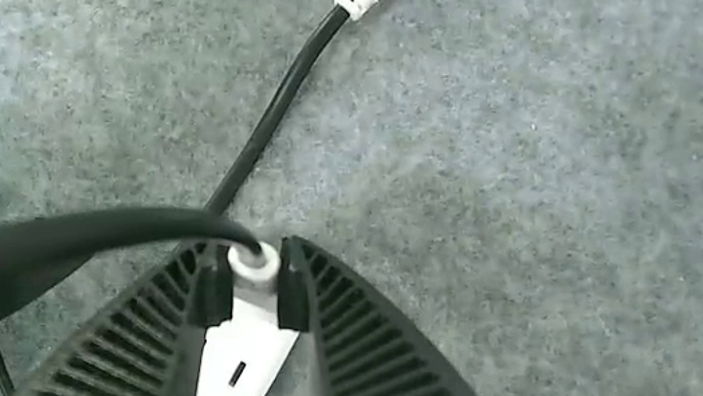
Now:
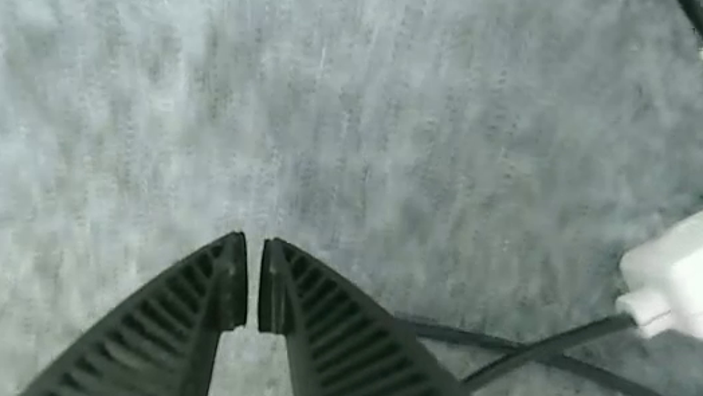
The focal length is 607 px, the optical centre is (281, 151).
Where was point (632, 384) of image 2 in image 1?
out of view
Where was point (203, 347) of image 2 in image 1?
on the gripper
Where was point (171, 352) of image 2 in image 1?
on the gripper
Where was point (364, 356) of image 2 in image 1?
on the gripper
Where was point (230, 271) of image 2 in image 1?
on the gripper
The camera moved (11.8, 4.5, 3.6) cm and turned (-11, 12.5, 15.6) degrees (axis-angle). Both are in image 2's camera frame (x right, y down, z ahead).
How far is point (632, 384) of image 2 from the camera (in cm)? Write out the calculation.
Match in image 1: out of view, so can't triangulate
Estimated depth ~ 15.7 cm
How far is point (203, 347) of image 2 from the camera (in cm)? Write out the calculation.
Match in image 1: it moves with the camera, so can't triangulate
Estimated depth ~ 10.3 cm
